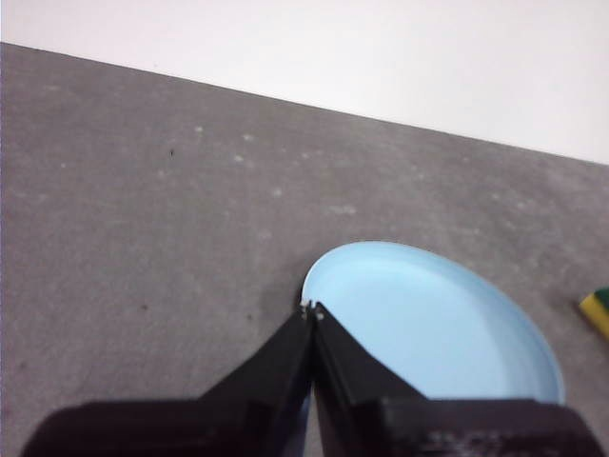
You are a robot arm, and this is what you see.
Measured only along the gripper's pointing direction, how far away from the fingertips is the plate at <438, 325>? 19.7 cm
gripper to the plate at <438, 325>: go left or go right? right
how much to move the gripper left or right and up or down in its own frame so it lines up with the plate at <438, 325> right by 10.6 cm, down by 13.1 cm
